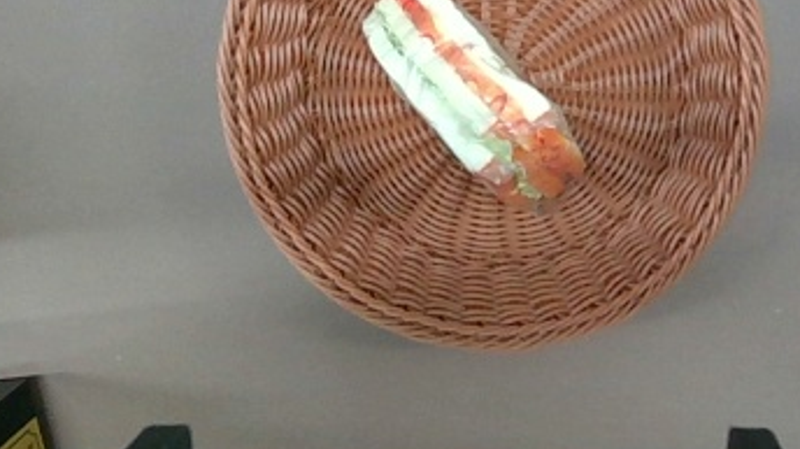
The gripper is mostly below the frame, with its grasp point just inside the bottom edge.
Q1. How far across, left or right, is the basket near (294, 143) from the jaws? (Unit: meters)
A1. 0.123 meters left

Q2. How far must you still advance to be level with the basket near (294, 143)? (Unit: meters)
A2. 0.356 meters

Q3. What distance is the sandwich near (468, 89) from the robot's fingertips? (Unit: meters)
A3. 0.281 meters

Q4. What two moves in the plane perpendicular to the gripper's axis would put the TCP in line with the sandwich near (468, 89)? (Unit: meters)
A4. 0.018 meters left, 0.037 meters up

